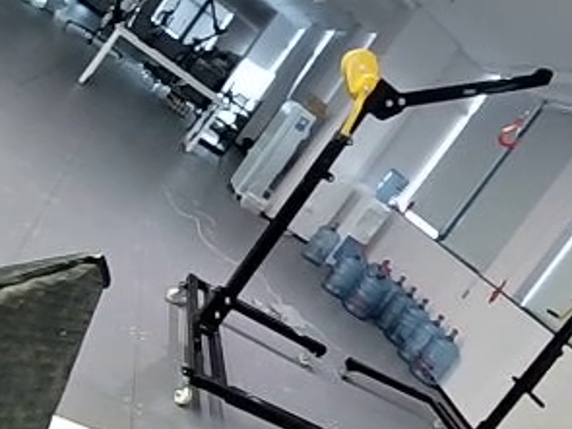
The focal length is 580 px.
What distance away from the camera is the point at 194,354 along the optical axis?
2.381 meters

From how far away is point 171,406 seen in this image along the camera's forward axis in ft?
7.079

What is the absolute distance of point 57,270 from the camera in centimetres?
9.3

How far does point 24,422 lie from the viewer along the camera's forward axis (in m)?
0.087

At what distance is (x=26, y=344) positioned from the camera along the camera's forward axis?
8.5cm

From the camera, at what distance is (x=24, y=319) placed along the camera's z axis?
0.083 m
